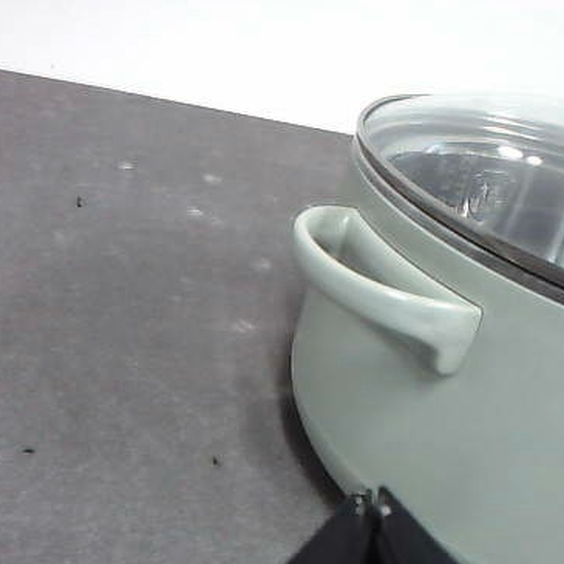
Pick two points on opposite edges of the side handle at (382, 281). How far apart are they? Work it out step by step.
Actual span ~ 7.3 cm
Opposite edges: (294, 223), (473, 342)
Apparent span = sqrt((473 - 294)**2 + (342 - 223)**2) = 215 px
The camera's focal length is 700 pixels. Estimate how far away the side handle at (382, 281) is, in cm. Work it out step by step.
Distance = focal length * actual span / apparent span = 700 * 7.3 / 215 = 23.8 cm
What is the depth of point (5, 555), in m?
0.247
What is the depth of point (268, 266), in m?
0.464
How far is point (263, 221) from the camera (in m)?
0.521
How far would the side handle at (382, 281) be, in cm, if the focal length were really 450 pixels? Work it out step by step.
Distance = focal length * actual span / apparent span = 450 * 7.3 / 215 = 15.3 cm
